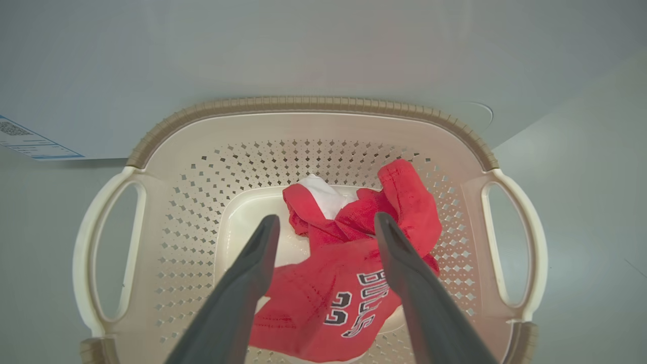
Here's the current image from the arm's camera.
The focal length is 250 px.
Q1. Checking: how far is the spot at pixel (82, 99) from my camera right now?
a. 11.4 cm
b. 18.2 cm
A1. b.

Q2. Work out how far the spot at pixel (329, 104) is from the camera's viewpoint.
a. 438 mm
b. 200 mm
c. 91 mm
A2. b.

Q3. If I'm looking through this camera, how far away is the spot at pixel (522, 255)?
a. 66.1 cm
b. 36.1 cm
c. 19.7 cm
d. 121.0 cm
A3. b.

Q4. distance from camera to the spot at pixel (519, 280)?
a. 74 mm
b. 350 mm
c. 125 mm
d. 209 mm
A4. b.

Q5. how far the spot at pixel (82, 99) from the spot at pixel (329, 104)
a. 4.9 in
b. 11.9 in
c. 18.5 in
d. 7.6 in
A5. d.

